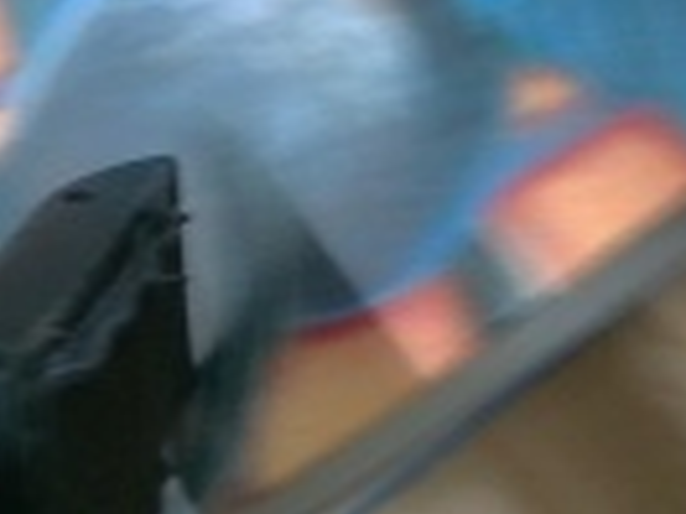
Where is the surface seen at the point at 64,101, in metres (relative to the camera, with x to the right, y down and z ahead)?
(-0.035, -0.020, 0.147)

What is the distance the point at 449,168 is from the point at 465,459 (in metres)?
0.04

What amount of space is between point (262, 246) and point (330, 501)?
0.096 feet

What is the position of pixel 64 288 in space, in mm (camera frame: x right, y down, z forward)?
(-18, 2, 78)

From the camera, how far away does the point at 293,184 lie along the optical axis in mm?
132

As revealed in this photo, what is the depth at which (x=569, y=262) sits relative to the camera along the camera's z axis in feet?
0.39

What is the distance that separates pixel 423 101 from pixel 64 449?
0.227ft

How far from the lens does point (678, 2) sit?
0.12m

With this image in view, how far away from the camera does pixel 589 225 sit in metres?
0.12

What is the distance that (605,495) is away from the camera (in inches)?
5.58

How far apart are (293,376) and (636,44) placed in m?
0.05

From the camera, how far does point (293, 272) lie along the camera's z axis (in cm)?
12.9

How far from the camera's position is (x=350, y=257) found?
5.00 inches

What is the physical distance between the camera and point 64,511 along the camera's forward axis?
0.234ft

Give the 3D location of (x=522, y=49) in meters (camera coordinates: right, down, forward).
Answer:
(0.020, -0.024, 0.125)

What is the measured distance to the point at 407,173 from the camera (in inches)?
4.99
